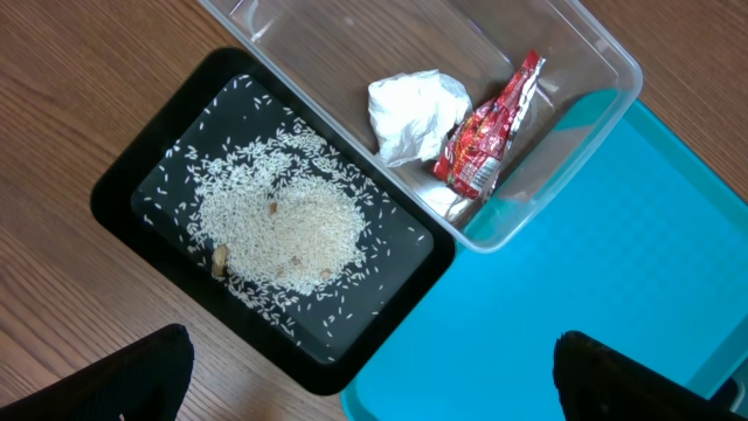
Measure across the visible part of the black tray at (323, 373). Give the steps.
Physical size ≈ 27.6 cm
Opposite edges: (153, 120), (393, 328)
Apparent size = √((393 - 153)² + (328 - 120)²) = 318 px
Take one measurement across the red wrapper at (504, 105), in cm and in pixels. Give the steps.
Physical size ≈ 13.5 cm
Opposite edges: (456, 191), (535, 51)
Apparent size = √((535 - 456)² + (191 - 51)²) = 161 px
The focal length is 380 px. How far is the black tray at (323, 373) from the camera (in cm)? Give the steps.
Distance from the camera = focal length · physical size / apparent size = 380 · 27.6 / 318 = 33.0 cm
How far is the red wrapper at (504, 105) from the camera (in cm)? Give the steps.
Distance from the camera = focal length · physical size / apparent size = 380 · 13.5 / 161 = 31.9 cm
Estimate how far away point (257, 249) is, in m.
0.355
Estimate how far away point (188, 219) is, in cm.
35.1
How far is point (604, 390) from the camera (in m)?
0.076
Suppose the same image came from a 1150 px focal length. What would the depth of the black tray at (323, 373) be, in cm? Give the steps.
Distance from the camera = focal length · physical size / apparent size = 1150 · 27.6 / 318 = 99.8 cm
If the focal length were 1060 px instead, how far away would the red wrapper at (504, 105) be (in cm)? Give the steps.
Distance from the camera = focal length · physical size / apparent size = 1060 · 13.5 / 161 = 88.9 cm
